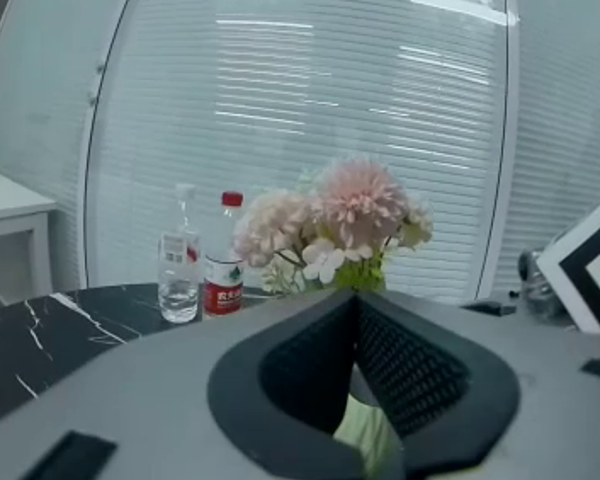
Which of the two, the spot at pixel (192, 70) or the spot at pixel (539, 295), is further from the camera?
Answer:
The spot at pixel (192, 70).
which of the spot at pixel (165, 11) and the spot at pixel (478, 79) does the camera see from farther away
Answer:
The spot at pixel (165, 11).
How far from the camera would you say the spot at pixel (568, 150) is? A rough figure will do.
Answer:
About 41 centimeters.
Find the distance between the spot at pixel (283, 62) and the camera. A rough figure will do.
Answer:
About 50 centimeters.
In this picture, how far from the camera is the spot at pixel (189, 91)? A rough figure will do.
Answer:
About 56 centimeters.
